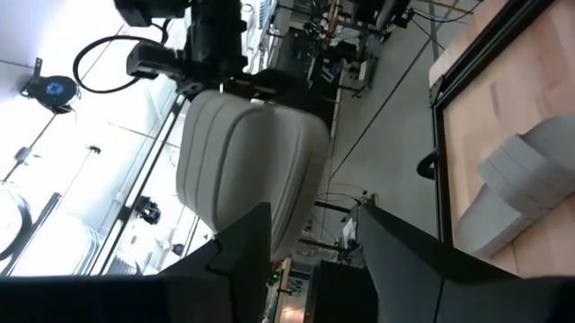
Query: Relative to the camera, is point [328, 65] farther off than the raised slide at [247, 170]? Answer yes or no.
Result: yes
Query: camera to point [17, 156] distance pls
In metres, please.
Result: 2.213 m
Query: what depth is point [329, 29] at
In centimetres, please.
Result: 445.4 cm
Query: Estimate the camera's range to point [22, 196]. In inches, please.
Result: 76.7 in
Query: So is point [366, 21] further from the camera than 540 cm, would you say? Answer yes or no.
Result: no
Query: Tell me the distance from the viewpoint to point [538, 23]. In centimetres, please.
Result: 47.3 cm
